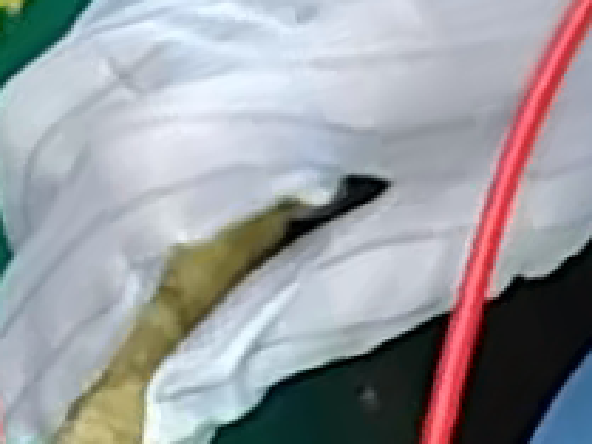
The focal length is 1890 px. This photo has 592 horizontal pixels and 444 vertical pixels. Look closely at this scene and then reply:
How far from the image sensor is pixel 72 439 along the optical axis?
0.933 feet

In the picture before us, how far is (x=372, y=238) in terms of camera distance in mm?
292

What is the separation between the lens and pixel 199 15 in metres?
0.276

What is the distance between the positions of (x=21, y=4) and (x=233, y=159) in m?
0.186

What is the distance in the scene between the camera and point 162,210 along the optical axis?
260 mm

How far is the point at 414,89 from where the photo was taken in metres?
0.270

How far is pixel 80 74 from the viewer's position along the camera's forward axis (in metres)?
0.276

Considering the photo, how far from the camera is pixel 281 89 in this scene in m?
0.265

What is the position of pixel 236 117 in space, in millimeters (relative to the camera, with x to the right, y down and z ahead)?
(-8, -15, 263)

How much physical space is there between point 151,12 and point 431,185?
0.050m

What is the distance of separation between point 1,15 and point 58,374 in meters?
0.172

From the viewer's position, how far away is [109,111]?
0.883 feet

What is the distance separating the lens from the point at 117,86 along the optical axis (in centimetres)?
27.2

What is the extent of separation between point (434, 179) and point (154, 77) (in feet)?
0.156

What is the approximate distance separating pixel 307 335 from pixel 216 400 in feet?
0.057

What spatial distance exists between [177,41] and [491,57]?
4.6 cm

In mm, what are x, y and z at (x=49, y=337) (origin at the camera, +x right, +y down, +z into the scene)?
(-36, 17, 273)

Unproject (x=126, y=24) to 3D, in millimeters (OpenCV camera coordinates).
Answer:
(-25, -30, 280)
